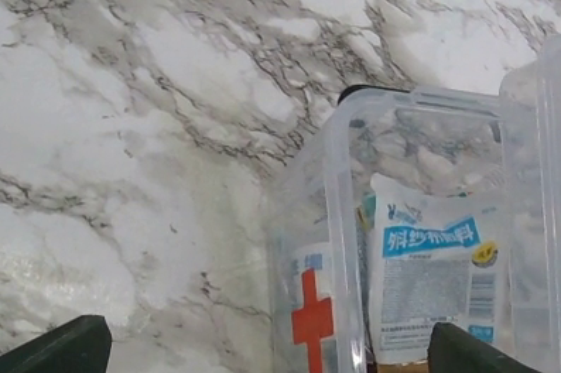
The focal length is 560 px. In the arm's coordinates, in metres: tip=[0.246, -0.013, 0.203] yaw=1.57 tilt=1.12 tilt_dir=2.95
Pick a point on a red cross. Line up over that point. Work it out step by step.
Red cross: pixel (313, 322)
Going straight down, the gripper lands at: (156, 363)
Offset right in the picture ≈ 0.072 m
Offset up in the picture ≈ 0.020 m
Picture right, in the arm's axes = (cos(yaw), sin(yaw)) = (cos(1.57), sin(1.57)) = (0.001, 1.000)
Picture up, in the arm's axes = (-sin(yaw), cos(yaw)) = (-1.000, 0.001)
Move = offset right * picture right + offset up * picture up = 0.072 * (0.001, 1.000) + 0.020 * (-1.000, 0.001) = (-0.020, 0.072) m
New position = tip + move = (0.246, -0.013) + (-0.020, 0.072) = (0.226, 0.059) m
Length of the move = sqrt((-0.020)^2 + 0.072^2) = 0.075 m
Lined up before the move (within 0.02 m)? 0.075 >= 0.02, so no
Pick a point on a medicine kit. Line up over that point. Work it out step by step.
Medicine kit: pixel (369, 228)
Going straight down, the gripper lands at: (156, 363)
Offset right in the picture ≈ 0.106 m
Offset up in the picture ≈ 0.075 m
Picture right, in the arm's axes = (cos(yaw), sin(yaw)) = (cos(1.57), sin(1.57)) = (0.001, 1.000)
Picture up, in the arm's axes = (-sin(yaw), cos(yaw)) = (-1.000, 0.001)
Move = offset right * picture right + offset up * picture up = 0.106 * (0.001, 1.000) + 0.075 * (-1.000, 0.001) = (-0.075, 0.106) m
New position = tip + move = (0.246, -0.013) + (-0.075, 0.106) = (0.171, 0.093) m
Length of the move = sqrt((-0.075)^2 + 0.106^2) = 0.130 m
Lined up before the move (within 0.02 m)? 0.130 >= 0.02, so no
